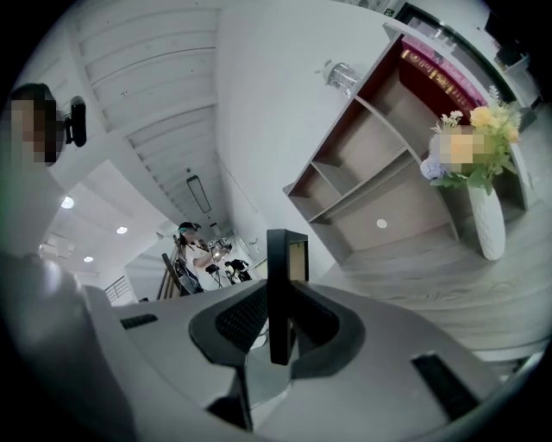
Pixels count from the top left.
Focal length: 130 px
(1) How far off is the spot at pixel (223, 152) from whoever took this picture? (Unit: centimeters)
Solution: 172.0 centimeters
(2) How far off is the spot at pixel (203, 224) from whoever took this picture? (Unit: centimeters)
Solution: 374.7 centimeters
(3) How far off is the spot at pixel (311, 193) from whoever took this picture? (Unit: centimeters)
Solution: 81.2 centimeters
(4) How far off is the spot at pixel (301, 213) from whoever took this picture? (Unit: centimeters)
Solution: 78.5 centimeters
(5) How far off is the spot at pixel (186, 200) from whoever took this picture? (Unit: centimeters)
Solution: 242.4 centimeters
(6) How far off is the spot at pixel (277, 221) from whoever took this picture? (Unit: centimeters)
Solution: 143.6 centimeters
